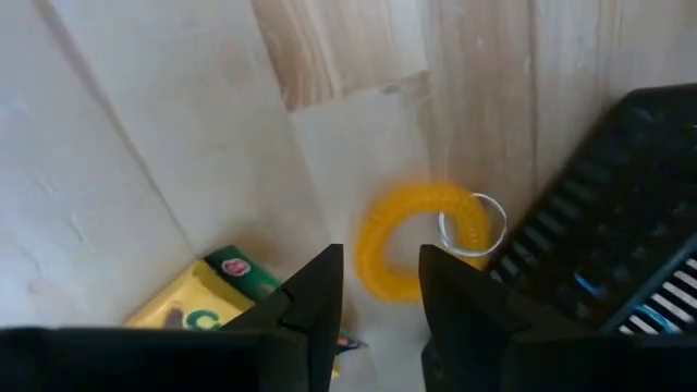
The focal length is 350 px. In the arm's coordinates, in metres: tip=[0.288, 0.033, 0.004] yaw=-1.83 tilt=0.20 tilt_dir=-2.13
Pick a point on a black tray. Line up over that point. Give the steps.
Black tray: at (643, 218)
Going straight down, the gripper lands at: (370, 233)
Error right in the image ≈ 0.062 m
Error up in the image ≈ 0.020 m
Image right, in the arm's axes = (cos(yaw), sin(yaw)) = (cos(-1.83), sin(-1.83)) = (-0.256, -0.967)
Image up, in the arm's axes = (-sin(yaw), cos(yaw)) = (0.967, -0.256)
Move = error right × image right + error up × image up = 0.062 × (-0.256, -0.967) + 0.020 × (0.967, -0.256) = (0.003, -0.065) m
Target = tip + move = (0.288, 0.033) + (0.003, -0.065) = (0.291, -0.032) m
Length of the move = √(0.003² + (-0.065)²) = 0.065 m
Lined up before the move (within 0.02 m)? 0.065 ≥ 0.02, so no
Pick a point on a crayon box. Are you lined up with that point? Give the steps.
Crayon box: at (207, 305)
Going straight down, the gripper lands at: (370, 233)
Error right in the image ≈ -0.056 m
Error up in the image ≈ -0.016 m
Image right, in the arm's axes = (cos(yaw), sin(yaw)) = (cos(-1.83), sin(-1.83)) = (-0.256, -0.967)
Image up, in the arm's axes = (-sin(yaw), cos(yaw)) = (0.967, -0.256)
Move = error right × image right + error up × image up = -0.056 × (-0.256, -0.967) + (-0.016) × (0.967, -0.256) = (-0.001, 0.058) m
Target = tip + move = (0.288, 0.033) + (-0.001, 0.058) = (0.287, 0.091) m
Length of the move = √((-0.001)² + 0.058²) = 0.058 m
Lined up (within 0.02 m)? 0.058 ≥ 0.02, so no
